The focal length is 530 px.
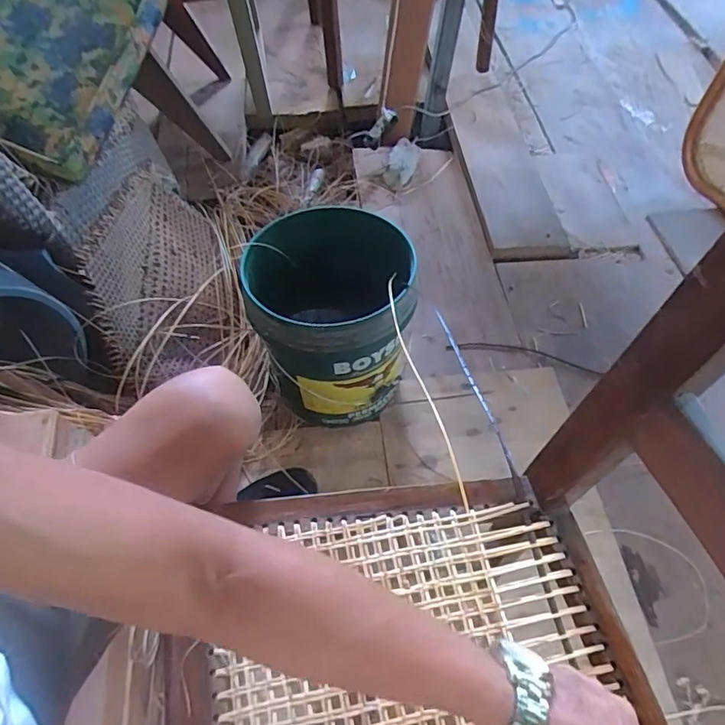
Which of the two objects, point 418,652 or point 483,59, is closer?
point 418,652

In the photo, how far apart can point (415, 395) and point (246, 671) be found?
70.3 cm

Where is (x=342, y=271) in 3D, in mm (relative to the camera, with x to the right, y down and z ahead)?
(-40, -185, 1079)

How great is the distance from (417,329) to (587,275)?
472 millimetres

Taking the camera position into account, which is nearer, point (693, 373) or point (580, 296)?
point (693, 373)

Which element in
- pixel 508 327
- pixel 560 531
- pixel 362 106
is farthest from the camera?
pixel 362 106

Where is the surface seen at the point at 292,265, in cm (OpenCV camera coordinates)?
(-14.5, -20.0, 109.3)

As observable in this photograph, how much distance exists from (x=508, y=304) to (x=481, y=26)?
2.810 ft

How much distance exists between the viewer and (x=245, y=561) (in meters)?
0.335

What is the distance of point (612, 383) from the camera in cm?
39.6

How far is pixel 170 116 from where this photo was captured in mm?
1469

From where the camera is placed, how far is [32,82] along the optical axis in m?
0.877

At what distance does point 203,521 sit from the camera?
13.38 inches

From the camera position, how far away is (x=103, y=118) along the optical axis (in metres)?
0.877

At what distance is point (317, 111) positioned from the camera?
1.741m

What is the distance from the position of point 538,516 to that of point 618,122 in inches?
60.64

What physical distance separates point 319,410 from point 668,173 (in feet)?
3.923

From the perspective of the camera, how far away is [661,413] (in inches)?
13.98

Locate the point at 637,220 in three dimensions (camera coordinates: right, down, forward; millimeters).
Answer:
(732, -378, 1406)

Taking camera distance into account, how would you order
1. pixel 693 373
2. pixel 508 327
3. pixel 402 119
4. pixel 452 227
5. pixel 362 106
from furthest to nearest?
pixel 362 106, pixel 402 119, pixel 452 227, pixel 508 327, pixel 693 373

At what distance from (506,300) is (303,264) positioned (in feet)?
1.588

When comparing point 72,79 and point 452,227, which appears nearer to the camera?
point 72,79

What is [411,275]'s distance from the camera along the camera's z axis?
83.9cm
